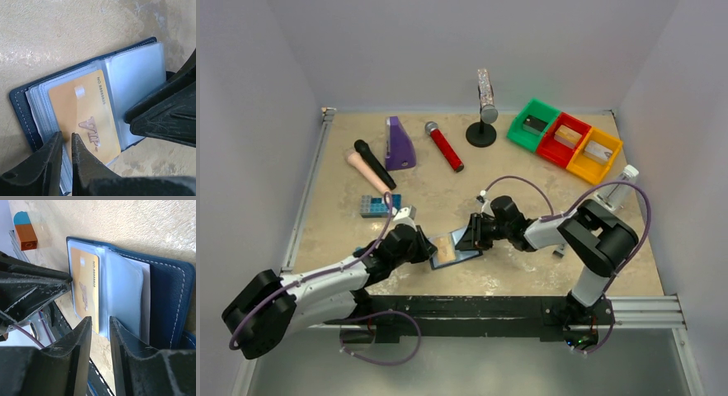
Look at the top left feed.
Prompt: How far ahead of the fingertips is the orange-gold credit card at pixel x=83, y=108, measured along the gripper's pointing direction, in cm?
Response: Approx. 2.7 centimetres.

Prompt: Give me the side offset to the orange-gold credit card at pixel x=83, y=108, measured from the fingertips. [cm]
Response: Right: 1.4 centimetres.

